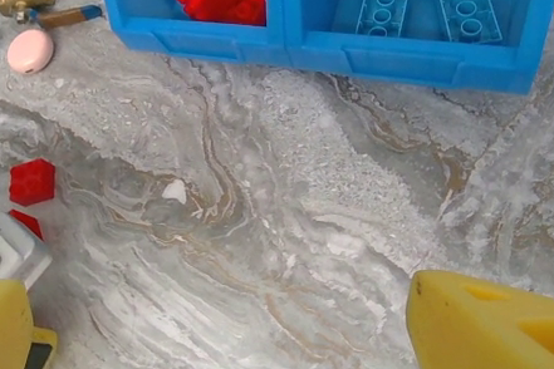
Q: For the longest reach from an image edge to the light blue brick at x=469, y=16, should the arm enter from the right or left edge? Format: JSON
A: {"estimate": "left"}
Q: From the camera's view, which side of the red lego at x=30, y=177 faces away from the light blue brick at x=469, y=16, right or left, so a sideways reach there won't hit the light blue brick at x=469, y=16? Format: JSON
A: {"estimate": "left"}
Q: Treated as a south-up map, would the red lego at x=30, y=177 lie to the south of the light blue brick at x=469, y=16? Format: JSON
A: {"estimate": "no"}
